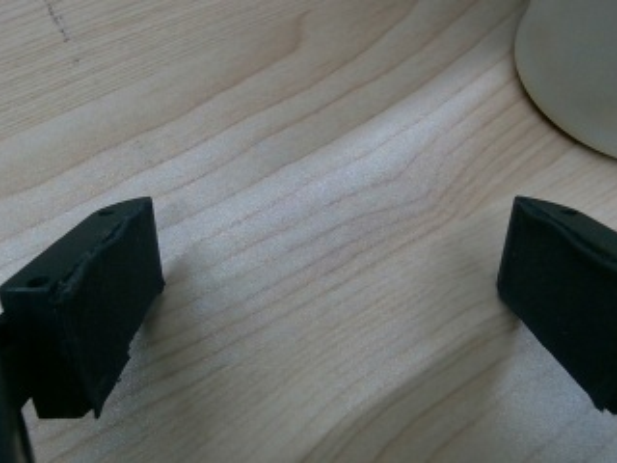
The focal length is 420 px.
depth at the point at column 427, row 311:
100 millimetres
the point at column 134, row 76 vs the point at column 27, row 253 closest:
The point at column 27, row 253
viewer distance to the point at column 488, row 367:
95 millimetres
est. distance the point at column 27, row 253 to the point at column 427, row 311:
99 millimetres
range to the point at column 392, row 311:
99 millimetres
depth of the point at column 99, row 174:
112 millimetres
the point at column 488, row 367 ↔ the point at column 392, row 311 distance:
25 millimetres
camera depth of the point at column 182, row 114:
121 millimetres
